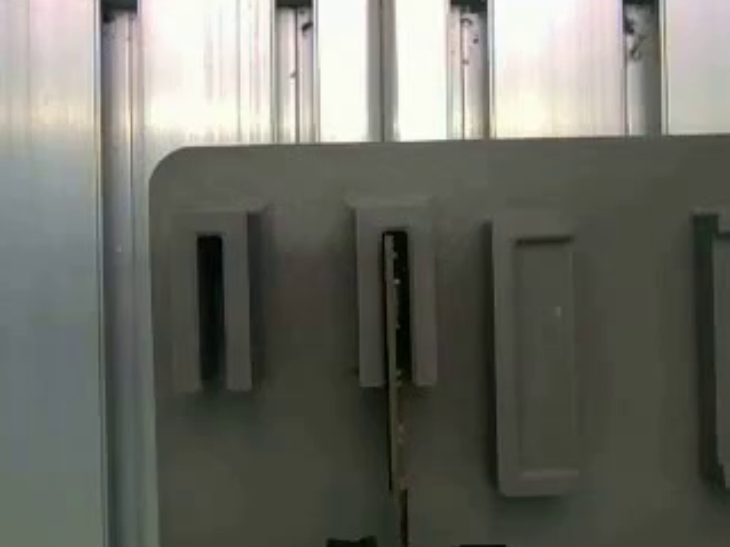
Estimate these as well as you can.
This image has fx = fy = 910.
Seen from the camera, the point at <550, 175> lies at a depth of one hundred ninety-nine millimetres.
The point at <637, 403> and the point at <676, 296> sit about twenty-five millimetres from each other.
The estimated depth of the point at <676, 296> from the camera is two hundred one millimetres.
The camera is separated from the point at <390, 177> by one hundred ninety-eight millimetres.
The depth of the point at <305, 239> is one hundred ninety-eight millimetres.
In this image, the depth of the point at <209, 417> is roughly two hundred one millimetres.
Looking through the camera, the point at <669, 333> is about two hundred one millimetres away.
